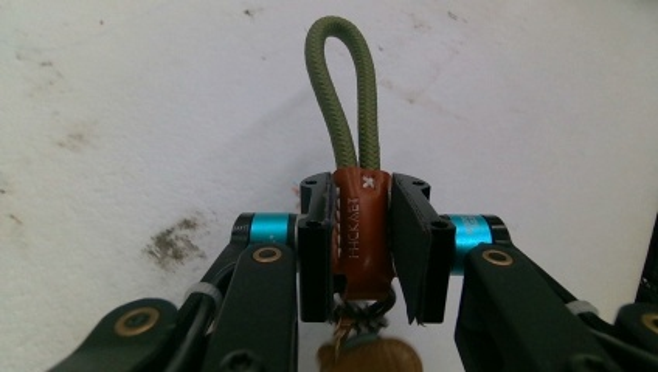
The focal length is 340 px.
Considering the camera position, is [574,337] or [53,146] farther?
[53,146]

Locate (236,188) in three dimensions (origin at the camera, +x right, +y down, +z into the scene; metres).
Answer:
(-0.043, 0.001, 0.155)

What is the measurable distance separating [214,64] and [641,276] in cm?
24.6

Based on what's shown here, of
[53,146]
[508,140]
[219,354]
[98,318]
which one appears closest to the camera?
[219,354]

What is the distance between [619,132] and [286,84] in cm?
20.8

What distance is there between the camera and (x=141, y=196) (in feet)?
0.484

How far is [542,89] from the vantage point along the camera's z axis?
220 millimetres

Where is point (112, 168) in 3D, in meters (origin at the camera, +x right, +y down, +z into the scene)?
(-0.099, -0.008, 0.152)

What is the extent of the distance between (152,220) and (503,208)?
16.5 centimetres

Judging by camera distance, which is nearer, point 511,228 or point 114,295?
point 114,295

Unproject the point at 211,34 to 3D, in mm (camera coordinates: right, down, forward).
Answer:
(-71, -92, 204)

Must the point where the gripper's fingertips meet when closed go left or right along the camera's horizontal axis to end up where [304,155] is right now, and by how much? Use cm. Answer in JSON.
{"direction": "left", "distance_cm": 2.2}

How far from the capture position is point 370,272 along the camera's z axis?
0.094 metres

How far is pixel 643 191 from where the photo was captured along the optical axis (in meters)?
0.187

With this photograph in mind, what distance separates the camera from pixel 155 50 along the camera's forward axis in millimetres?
192

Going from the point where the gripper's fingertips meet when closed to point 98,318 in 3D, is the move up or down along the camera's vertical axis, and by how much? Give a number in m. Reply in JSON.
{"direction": "down", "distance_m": 0.041}

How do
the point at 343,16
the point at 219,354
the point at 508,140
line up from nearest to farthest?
the point at 219,354, the point at 508,140, the point at 343,16

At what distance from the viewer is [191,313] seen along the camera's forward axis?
61 millimetres

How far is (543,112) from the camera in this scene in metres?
0.209

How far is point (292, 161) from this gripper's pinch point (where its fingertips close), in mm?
63

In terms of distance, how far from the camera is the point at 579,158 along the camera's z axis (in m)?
0.193

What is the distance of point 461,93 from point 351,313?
0.534ft

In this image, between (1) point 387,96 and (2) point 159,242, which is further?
(1) point 387,96

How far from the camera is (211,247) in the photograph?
0.461 ft

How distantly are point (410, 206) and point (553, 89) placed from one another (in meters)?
0.199

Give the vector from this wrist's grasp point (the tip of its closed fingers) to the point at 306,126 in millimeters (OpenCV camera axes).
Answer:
(-22, -39, 65)

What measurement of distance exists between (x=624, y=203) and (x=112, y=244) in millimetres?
253
